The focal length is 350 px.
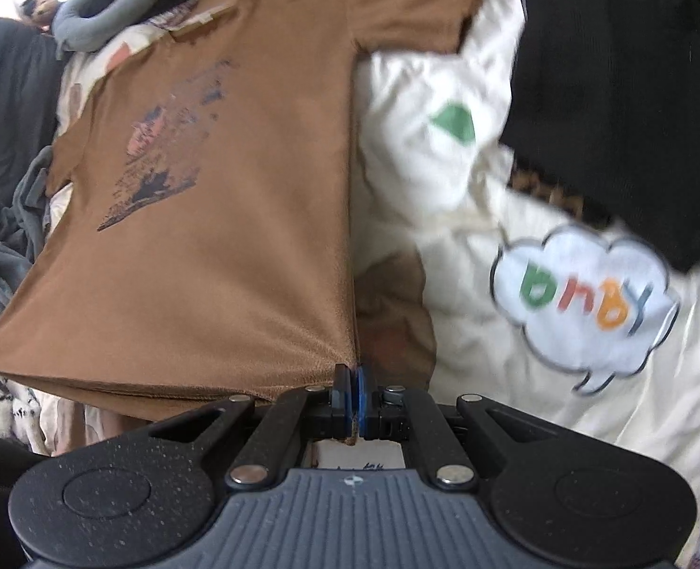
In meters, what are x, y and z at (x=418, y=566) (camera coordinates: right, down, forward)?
(0.009, 0.038, 0.036)

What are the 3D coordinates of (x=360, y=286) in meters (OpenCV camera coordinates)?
(0.009, 0.002, 0.301)

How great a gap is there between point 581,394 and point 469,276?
0.458 feet

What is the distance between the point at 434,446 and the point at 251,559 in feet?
0.142

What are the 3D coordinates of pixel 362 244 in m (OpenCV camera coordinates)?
(0.011, -0.034, 0.306)

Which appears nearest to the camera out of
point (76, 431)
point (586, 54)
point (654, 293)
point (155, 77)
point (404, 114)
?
point (586, 54)

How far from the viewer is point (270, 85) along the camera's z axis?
15.44 inches

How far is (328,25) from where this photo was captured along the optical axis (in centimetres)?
39.0

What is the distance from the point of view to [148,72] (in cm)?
50.4

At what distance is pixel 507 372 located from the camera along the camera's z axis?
0.824 feet

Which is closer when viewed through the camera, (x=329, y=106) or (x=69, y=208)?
(x=329, y=106)

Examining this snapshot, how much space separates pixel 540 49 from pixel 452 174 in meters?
0.143

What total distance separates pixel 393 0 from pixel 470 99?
21.5 cm

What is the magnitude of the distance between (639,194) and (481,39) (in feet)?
0.834

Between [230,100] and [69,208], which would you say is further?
[69,208]

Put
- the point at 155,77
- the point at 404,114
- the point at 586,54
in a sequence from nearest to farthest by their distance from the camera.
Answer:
the point at 586,54 → the point at 404,114 → the point at 155,77

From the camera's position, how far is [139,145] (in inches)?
17.83

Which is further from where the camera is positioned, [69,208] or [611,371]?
[69,208]

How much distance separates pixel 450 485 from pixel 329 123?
35.9 centimetres

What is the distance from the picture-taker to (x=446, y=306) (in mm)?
280

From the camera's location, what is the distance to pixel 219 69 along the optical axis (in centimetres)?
43.3

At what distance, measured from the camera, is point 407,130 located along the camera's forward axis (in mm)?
327

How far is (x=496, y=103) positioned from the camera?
0.302 m
